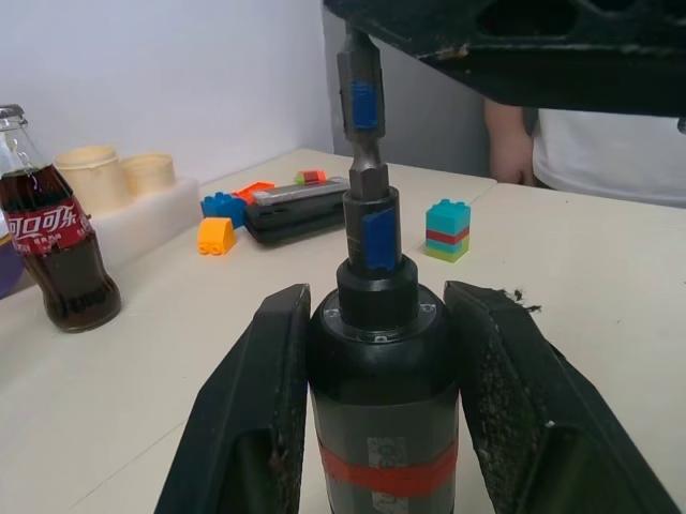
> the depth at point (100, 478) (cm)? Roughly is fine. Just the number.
24
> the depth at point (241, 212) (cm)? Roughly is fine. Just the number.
53
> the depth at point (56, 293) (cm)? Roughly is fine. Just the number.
35
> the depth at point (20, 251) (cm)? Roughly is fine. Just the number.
32
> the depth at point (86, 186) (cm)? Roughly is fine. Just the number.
44
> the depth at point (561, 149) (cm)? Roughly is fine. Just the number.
65
